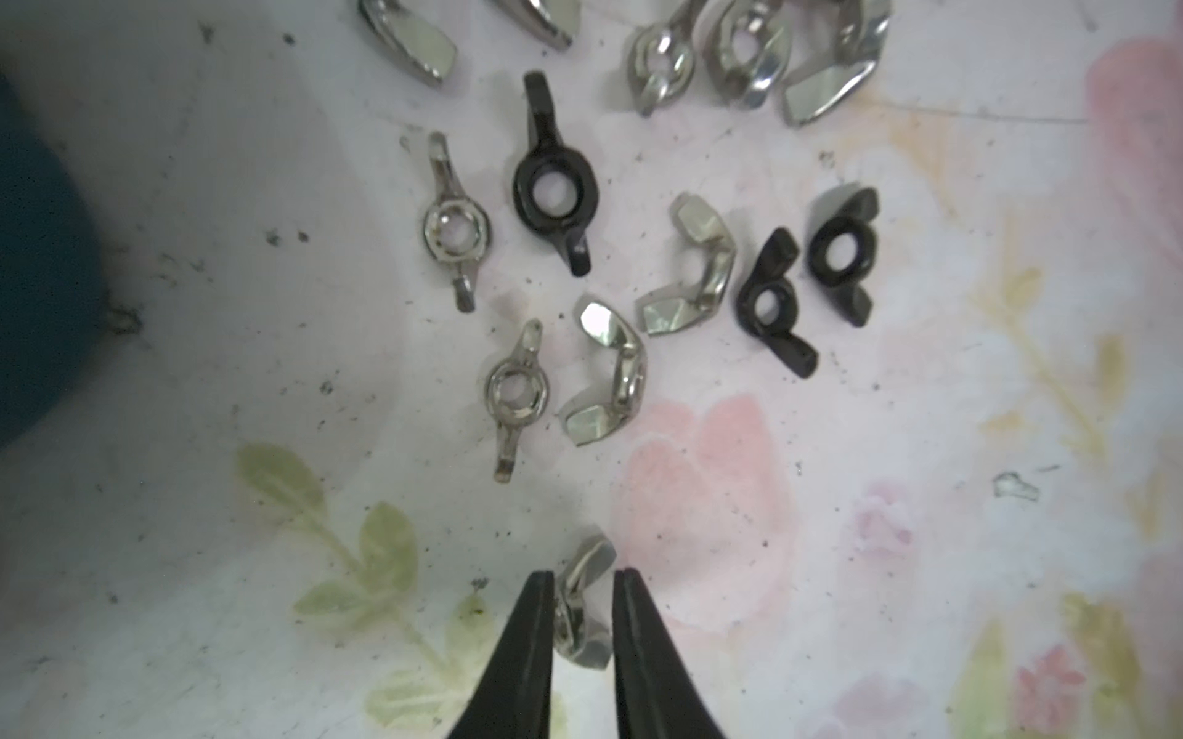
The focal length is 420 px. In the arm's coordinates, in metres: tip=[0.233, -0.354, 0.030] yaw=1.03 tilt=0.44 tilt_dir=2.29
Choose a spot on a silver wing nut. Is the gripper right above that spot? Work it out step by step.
Silver wing nut: pixel (578, 607)
Going straight down, the gripper lands at: (577, 563)
Offset right in the image ≈ 0.000 m
Offset up in the image ≈ -0.012 m
Image right, in the arm's axes = (cos(yaw), sin(yaw)) = (cos(1.03), sin(1.03)) = (0.515, 0.857)
Image up, in the arm's axes = (-sin(yaw), cos(yaw)) = (-0.857, 0.515)
Move = offset right * image right + offset up * image up = 0.000 * (0.515, 0.857) + (-0.012) * (-0.857, 0.515) = (0.010, -0.006) m
Target = tip + move = (0.233, -0.354) + (0.010, -0.006) = (0.243, -0.360) m
Distance to move = sqrt(0.010^2 + (-0.006)^2) = 0.012 m
Lined up (within 0.02 m)? 0.012 < 0.02, so yes
